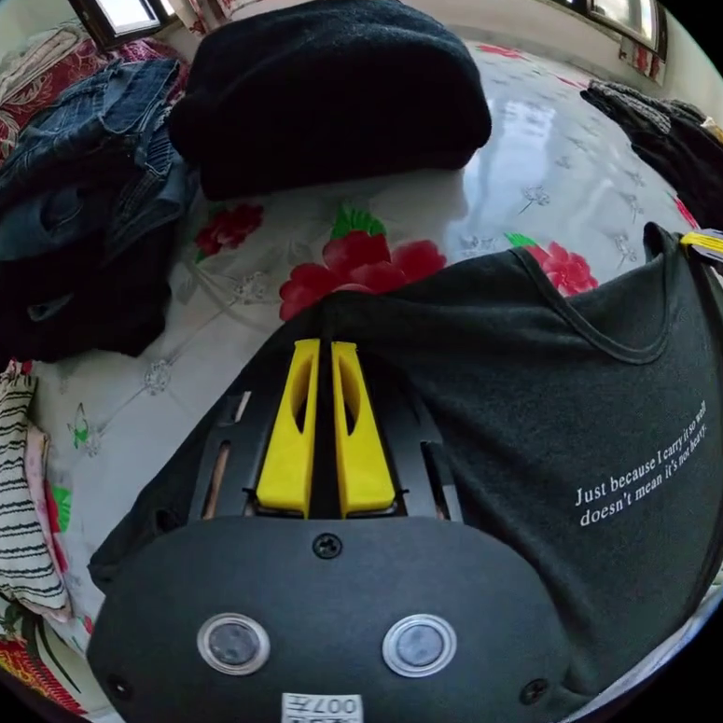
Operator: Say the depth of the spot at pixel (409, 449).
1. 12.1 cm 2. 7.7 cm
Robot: 2
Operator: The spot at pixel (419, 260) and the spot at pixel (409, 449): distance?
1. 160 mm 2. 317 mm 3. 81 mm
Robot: 1
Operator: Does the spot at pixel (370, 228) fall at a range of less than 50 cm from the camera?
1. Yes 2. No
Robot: 1
